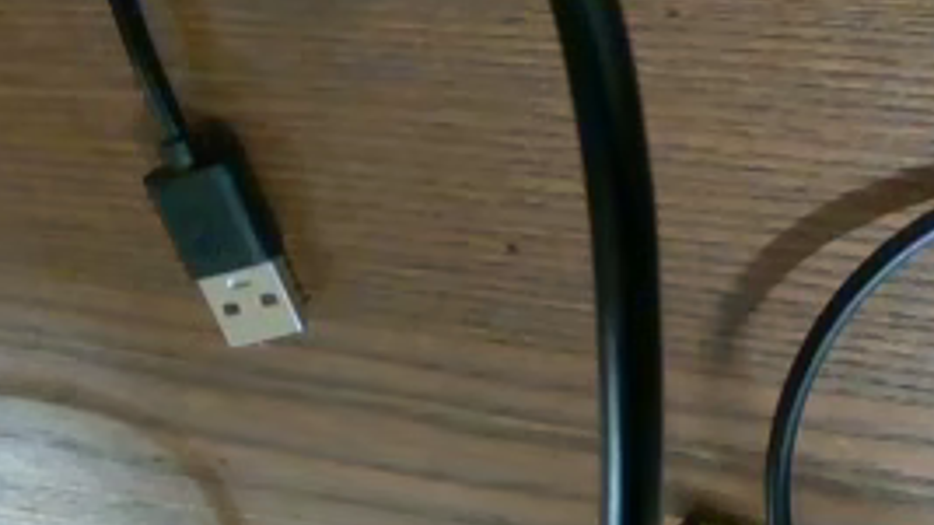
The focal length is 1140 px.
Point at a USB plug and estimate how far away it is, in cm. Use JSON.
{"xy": [211, 211], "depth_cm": 16.0}
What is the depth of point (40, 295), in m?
0.185
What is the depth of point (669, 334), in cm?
16.4
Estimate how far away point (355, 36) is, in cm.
14.9
